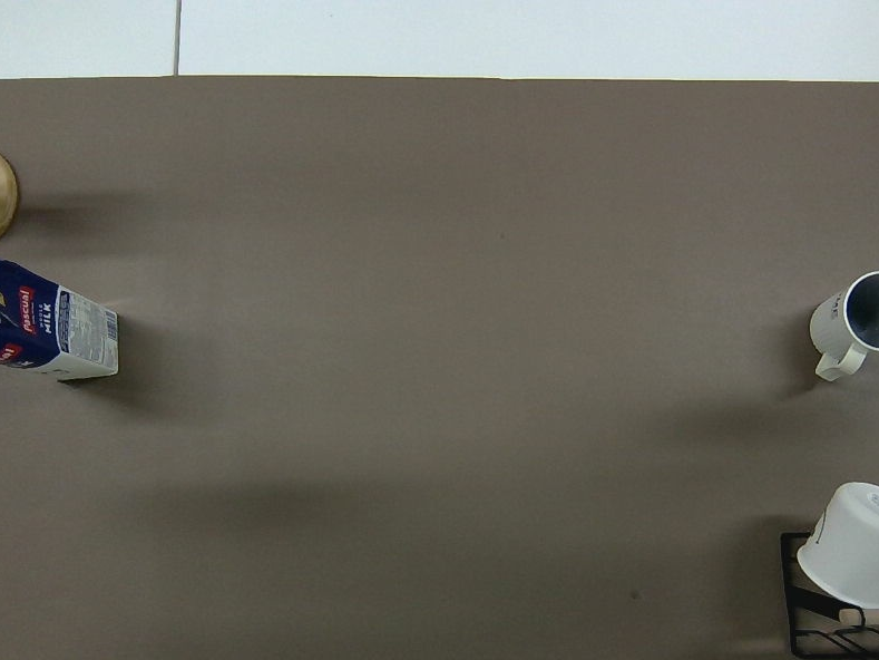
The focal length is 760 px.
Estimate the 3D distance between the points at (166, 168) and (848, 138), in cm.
79.3
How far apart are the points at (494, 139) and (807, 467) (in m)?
0.516
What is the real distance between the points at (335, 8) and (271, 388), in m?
0.464
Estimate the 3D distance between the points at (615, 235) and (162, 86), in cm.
55.9
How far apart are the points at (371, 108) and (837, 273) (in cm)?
57.0
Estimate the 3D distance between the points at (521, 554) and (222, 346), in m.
0.411
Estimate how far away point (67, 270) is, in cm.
87.5
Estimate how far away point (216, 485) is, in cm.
84.5
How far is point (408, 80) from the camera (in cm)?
89.2
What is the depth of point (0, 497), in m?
0.843
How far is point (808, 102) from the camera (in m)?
0.892
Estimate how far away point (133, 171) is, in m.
0.885
